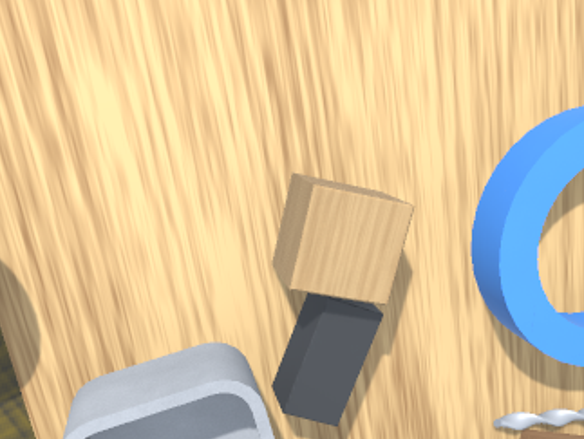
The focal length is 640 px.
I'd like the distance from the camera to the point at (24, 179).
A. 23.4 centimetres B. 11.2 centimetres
A. 23.4 centimetres
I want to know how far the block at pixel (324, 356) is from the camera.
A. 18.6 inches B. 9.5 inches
B. 9.5 inches
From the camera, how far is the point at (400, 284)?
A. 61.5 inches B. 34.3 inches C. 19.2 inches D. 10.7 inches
D. 10.7 inches
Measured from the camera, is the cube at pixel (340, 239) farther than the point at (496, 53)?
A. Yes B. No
B. No
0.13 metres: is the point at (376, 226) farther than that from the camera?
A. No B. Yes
B. Yes
